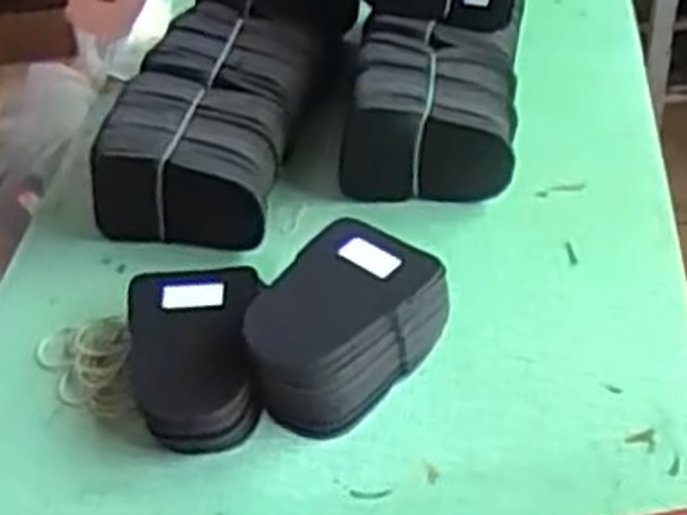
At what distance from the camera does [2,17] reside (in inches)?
92.37

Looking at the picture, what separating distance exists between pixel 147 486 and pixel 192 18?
0.422m

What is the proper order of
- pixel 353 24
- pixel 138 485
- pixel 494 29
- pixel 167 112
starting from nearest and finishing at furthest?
pixel 138 485
pixel 167 112
pixel 494 29
pixel 353 24

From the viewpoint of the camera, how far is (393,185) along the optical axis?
871 mm

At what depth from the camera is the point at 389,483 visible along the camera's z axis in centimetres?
68.2

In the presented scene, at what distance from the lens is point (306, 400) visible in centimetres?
70.0

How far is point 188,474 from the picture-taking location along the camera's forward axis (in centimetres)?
69.1

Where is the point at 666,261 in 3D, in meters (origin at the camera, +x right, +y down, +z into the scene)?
(0.252, 0.003, 0.827)

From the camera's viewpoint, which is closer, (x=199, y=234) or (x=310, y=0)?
(x=199, y=234)

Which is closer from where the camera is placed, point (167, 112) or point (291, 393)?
point (291, 393)

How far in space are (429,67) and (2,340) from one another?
40.2 centimetres

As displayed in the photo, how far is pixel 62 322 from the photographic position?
2.571ft

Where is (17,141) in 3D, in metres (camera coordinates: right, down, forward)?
(-0.574, -0.204, 1.874)

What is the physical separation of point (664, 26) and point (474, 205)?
3.927 feet

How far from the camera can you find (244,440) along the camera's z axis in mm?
706

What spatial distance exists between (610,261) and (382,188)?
0.192 m

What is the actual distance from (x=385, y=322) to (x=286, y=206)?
208mm

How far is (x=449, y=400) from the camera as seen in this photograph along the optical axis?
0.730 m

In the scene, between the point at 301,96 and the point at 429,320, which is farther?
the point at 301,96

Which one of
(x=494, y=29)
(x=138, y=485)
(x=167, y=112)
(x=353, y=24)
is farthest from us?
(x=353, y=24)

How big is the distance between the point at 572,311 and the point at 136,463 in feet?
1.088

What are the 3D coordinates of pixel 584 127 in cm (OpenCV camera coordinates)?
(22.8, -12.3, 99.6)

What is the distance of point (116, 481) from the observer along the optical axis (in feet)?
2.253
